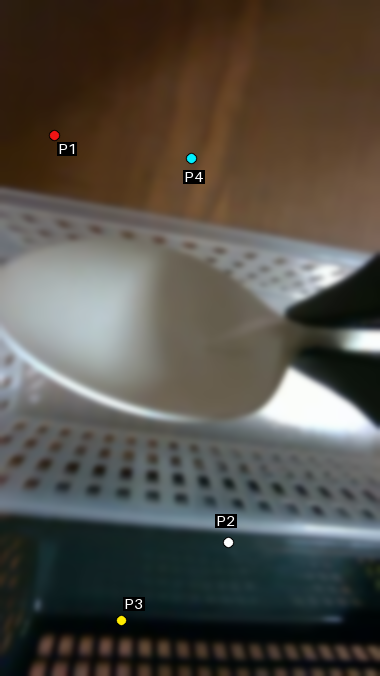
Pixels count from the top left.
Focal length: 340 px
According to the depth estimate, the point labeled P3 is 22.4 centimetres from the camera.
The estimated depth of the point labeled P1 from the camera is 21.1 centimetres.
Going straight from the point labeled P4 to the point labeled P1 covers 8.6 centimetres.
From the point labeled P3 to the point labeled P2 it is 8.6 centimetres.
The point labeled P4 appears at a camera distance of 22.1 centimetres.
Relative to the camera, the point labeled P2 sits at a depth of 23.8 centimetres.
